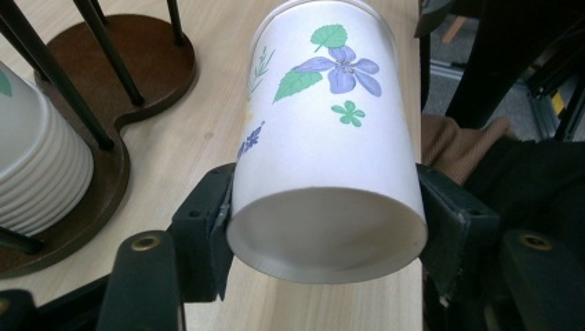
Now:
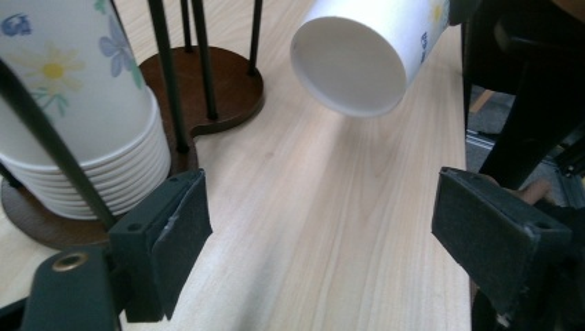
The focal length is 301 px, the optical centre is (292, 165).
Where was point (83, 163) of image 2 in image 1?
out of view
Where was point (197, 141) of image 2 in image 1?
[126, 131]
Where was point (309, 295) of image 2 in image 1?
[259, 282]
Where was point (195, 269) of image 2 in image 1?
hidden
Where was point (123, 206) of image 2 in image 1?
[41, 223]
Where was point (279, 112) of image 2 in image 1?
[216, 84]
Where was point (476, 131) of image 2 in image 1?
[449, 63]
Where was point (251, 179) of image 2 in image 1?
[190, 167]
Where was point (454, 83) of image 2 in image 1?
[409, 24]
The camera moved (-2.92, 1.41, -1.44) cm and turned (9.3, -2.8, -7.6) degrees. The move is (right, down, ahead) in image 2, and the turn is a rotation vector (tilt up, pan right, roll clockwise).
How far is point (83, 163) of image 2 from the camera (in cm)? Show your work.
Match in image 1: out of view, so can't triangulate
Estimated depth ≈ 13.0 cm
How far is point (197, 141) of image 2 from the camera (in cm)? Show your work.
Match in image 1: (126, 131)
Lens distortion: small
Without the rotation = (126, 131) rotated by (-9.3, 2.8, 7.6) degrees = (149, 160)
Disparity in x = 149 − 197 = -48 px
Pixels from centre = 149 − 292 = -143 px
Depth = (focal length × move right − pixels from centre × move ahead) / disparity = (301 × (-2.92) − (-143) × (-1.44)) / (-48) = (-878.92 − 205.92) / (-48) = -1084.84 / (-48) = 22.6 cm
